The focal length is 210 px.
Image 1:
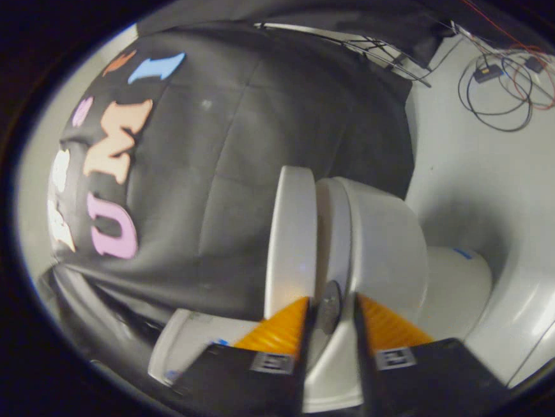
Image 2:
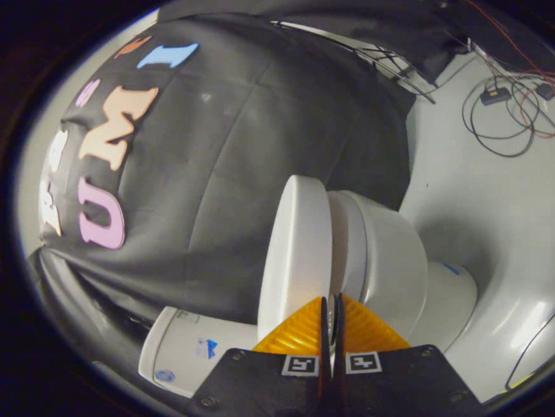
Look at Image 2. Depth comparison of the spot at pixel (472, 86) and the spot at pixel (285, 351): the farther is the spot at pixel (472, 86).
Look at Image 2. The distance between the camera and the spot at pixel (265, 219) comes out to 73 centimeters.
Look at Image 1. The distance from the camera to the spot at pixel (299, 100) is 66 centimeters.
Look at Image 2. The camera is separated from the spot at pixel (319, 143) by 69 centimeters.
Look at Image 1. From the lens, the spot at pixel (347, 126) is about 67 centimeters away.
